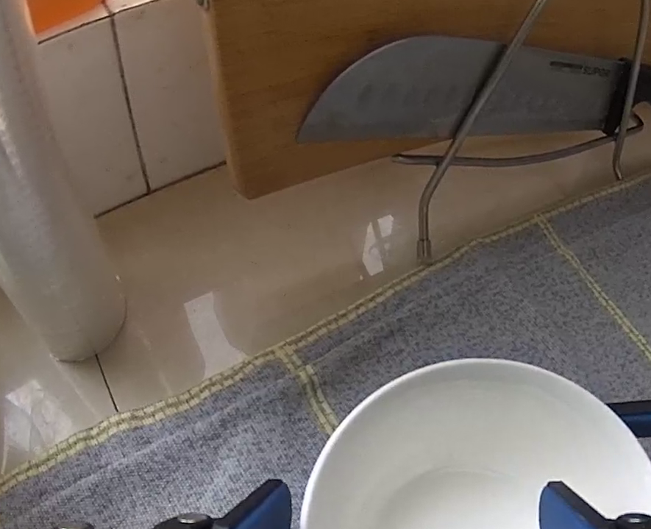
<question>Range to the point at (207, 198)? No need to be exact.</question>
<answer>0.29 meters</answer>
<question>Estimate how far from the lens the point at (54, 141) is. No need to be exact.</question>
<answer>0.17 meters</answer>
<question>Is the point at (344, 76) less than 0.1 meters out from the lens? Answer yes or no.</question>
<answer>No</answer>
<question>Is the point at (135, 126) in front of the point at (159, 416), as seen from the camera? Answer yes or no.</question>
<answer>No</answer>
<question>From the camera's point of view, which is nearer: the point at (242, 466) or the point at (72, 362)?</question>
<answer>The point at (242, 466)</answer>
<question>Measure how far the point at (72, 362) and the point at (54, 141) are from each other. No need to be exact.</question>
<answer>0.10 meters</answer>
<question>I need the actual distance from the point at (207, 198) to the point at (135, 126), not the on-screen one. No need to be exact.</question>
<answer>0.06 meters</answer>
